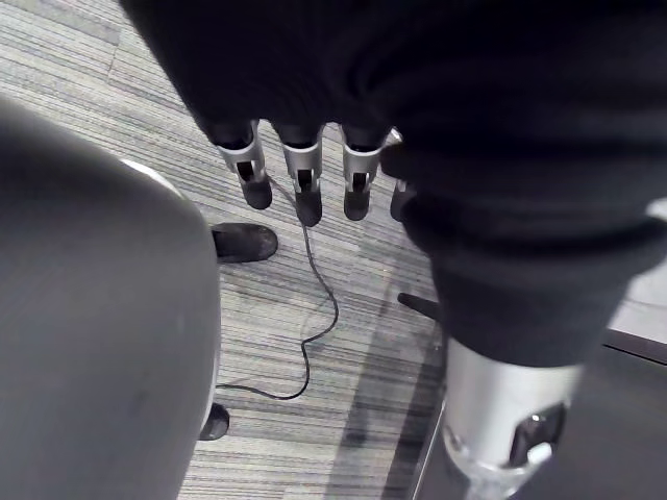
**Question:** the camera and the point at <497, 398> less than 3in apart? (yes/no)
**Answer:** no

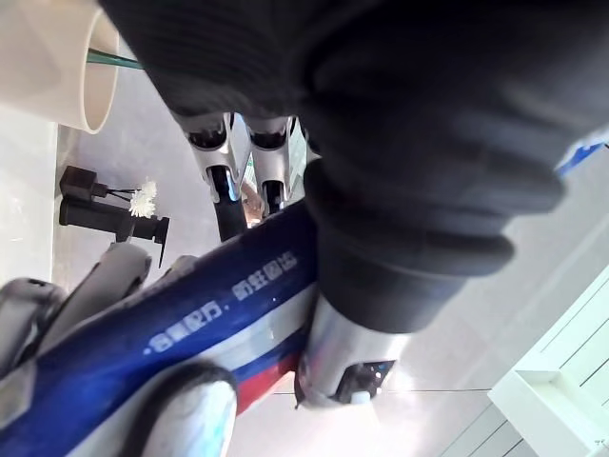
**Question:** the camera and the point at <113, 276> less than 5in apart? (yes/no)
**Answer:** yes

